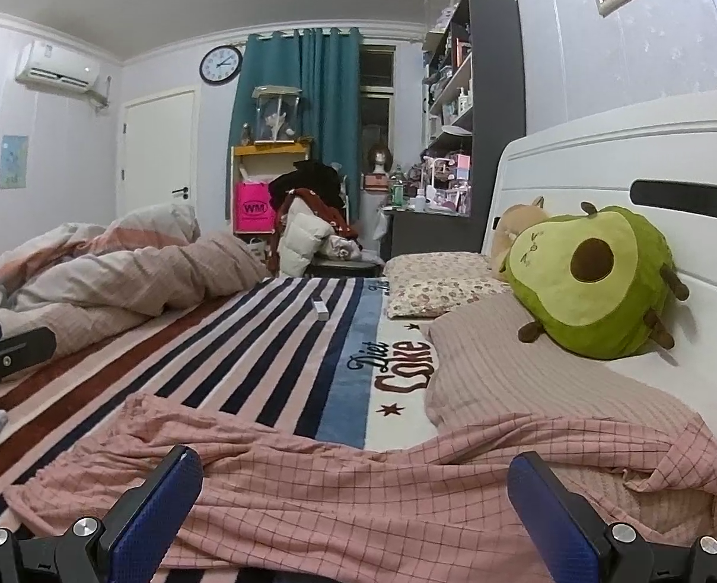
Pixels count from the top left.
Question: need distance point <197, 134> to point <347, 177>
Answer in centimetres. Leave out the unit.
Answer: 148.0

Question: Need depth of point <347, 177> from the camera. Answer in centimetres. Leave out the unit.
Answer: 293.1

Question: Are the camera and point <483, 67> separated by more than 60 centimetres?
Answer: yep

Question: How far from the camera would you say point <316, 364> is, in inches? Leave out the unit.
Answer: 27.2

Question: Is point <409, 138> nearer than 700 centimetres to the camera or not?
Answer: yep

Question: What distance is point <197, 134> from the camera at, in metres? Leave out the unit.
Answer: 2.949

